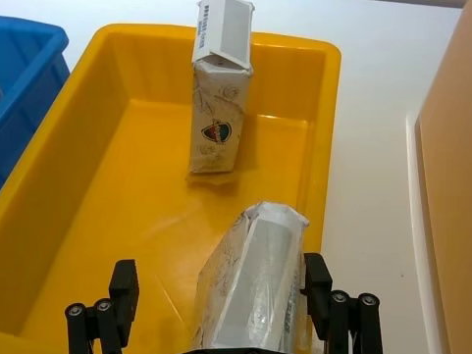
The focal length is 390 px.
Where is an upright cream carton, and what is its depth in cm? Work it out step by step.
Location: (219, 110)
Endpoints: (194, 83), (248, 85)
Size in pixels = sqrt((248 - 194)^2 + (85 - 83)^2) = 54 px
True size: about 3.1 cm
Distance = focal length * true size / size in pixels = 390 * 3.1 / 54 = 22.4 cm
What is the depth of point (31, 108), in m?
0.284
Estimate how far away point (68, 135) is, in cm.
26.2
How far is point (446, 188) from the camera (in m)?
0.234
